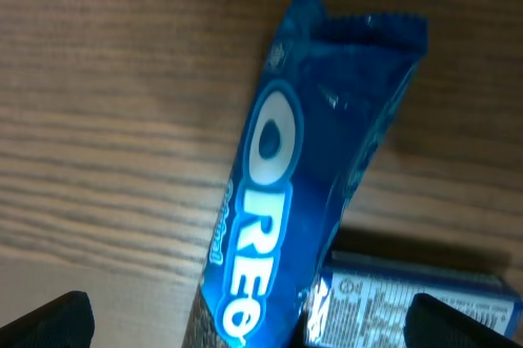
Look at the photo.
**Question:** How far is it, along the gripper's heading, from the fingertips to the blue packet near (342, 61)? Use a full sentence.
**Answer:** The blue packet near (342, 61) lies ahead of the gripper tips, along the gripper axis, by 3.7 centimetres.

**Question:** To get my fingers lined up with the blue packet near (342, 61), which way and how far do I move sideways? Use a full sentence.
**Answer:** Compared with the fingertips, the blue packet near (342, 61) sits off to the side by 3.0 centimetres to the right.

**Question:** Tell me the up/down offset of the blue packet near (342, 61) relative to the end effector's line of sight in the wrist image. Use a full sentence.
**Answer:** In end-effector coordinates, the vertical delta from the gripper's pointing axis to the blue packet near (342, 61) is 6.2 centimetres up.

